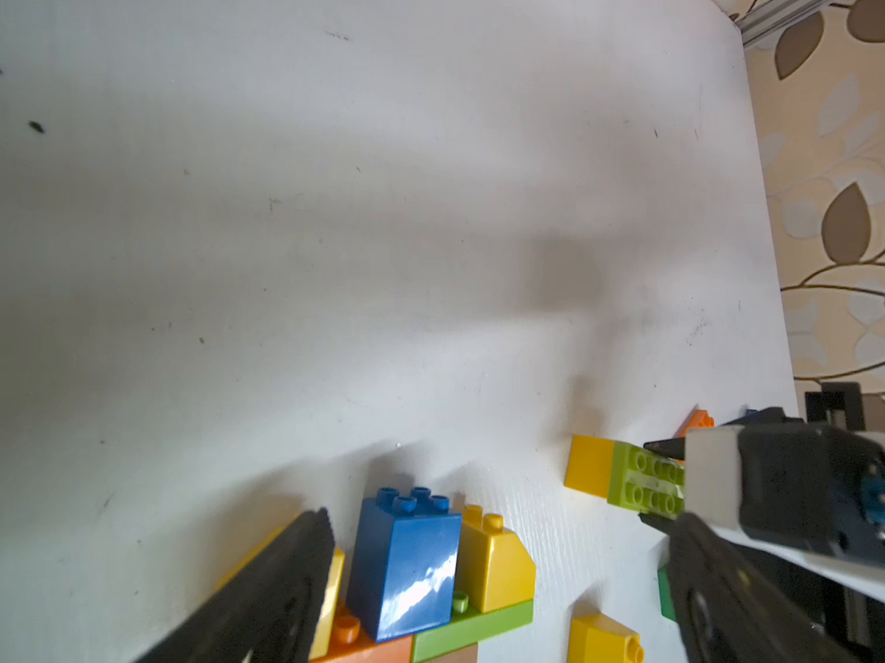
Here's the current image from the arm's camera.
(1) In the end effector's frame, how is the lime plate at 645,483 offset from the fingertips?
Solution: Right 8.5 centimeters, then down 9.9 centimeters, then forward 9.9 centimeters.
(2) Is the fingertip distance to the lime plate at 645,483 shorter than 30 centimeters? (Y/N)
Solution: Y.
